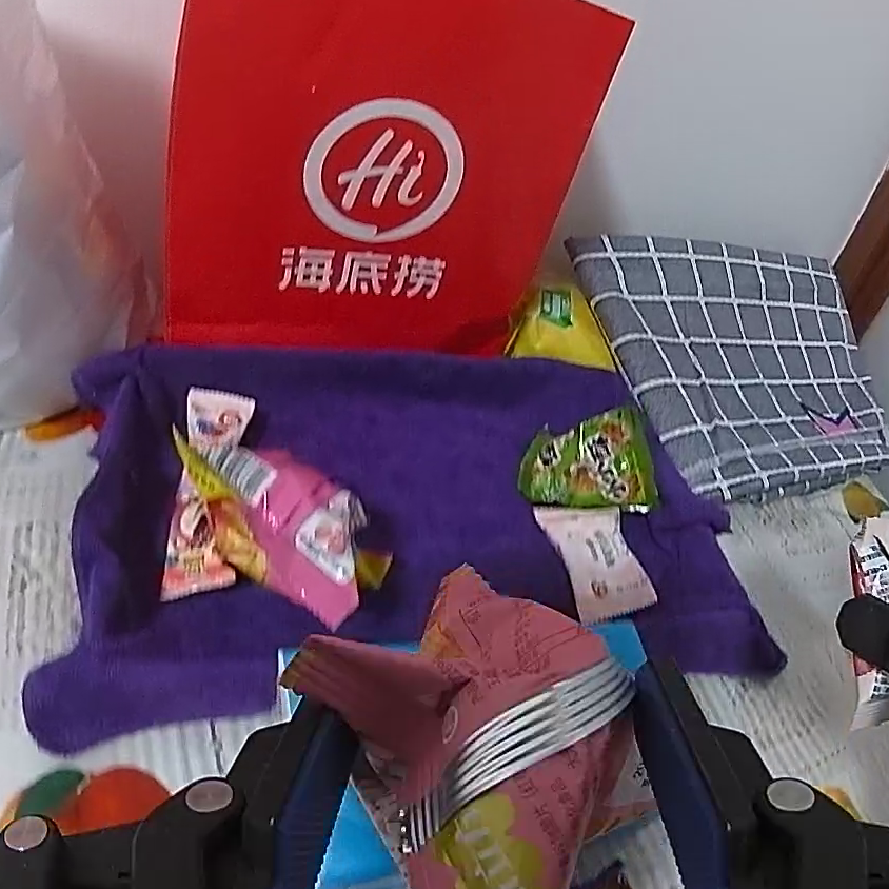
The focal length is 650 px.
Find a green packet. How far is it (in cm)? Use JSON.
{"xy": [599, 461], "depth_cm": 37.7}
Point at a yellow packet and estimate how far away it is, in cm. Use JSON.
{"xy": [552, 323], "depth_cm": 45.4}
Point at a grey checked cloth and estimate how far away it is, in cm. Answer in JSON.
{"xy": [733, 342], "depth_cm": 51.9}
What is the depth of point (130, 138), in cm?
32.5
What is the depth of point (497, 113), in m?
0.292
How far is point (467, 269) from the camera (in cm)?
36.7
